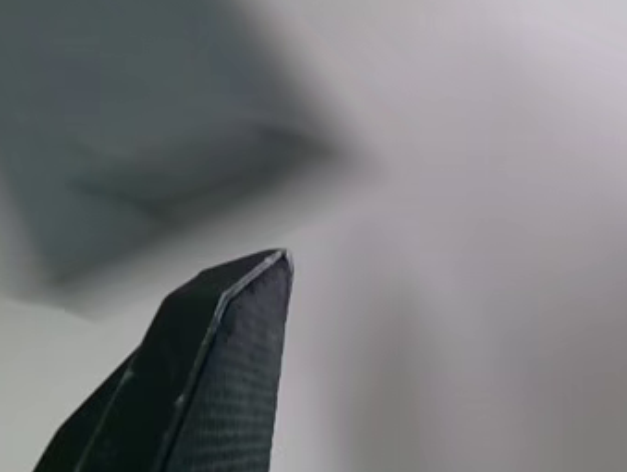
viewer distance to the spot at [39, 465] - 6.5 centimetres
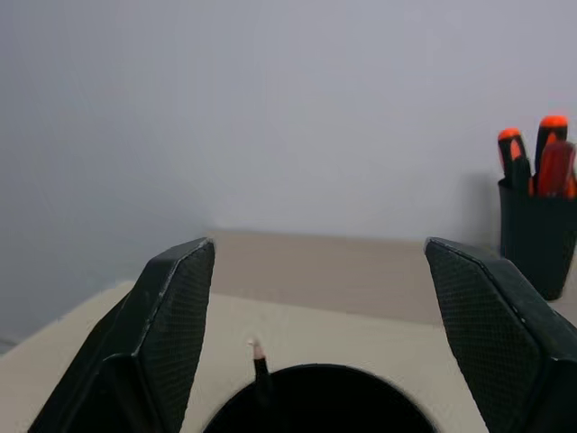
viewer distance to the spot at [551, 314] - 6.2 centimetres
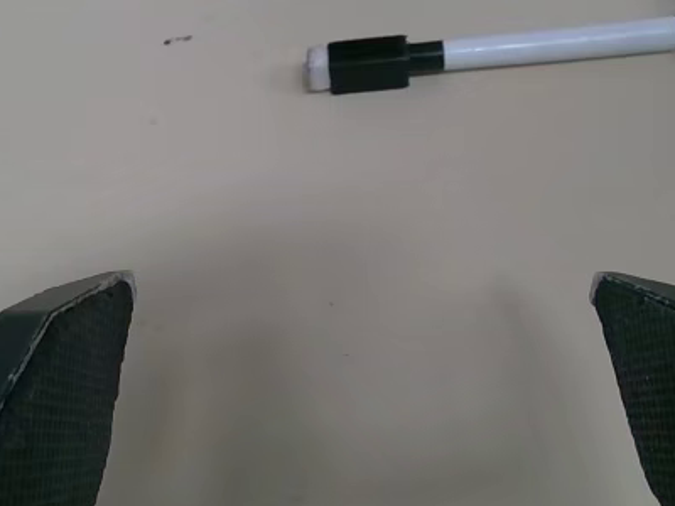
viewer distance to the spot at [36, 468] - 6.6 centimetres
